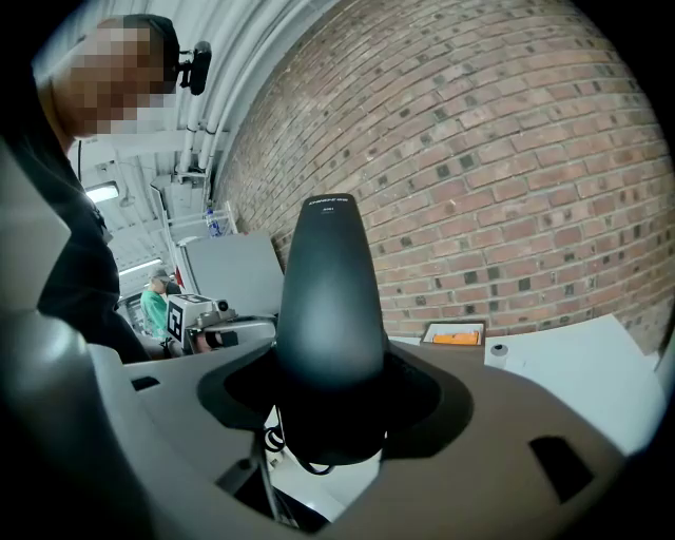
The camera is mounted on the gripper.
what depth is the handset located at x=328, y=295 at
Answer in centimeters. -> 9.6 cm.
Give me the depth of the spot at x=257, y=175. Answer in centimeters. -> 103.3 cm.
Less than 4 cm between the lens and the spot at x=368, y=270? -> No.
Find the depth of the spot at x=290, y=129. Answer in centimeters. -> 71.6 cm.
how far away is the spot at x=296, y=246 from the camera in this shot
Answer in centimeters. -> 11.2 cm.
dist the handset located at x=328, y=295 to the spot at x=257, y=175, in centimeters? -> 129.4 cm.
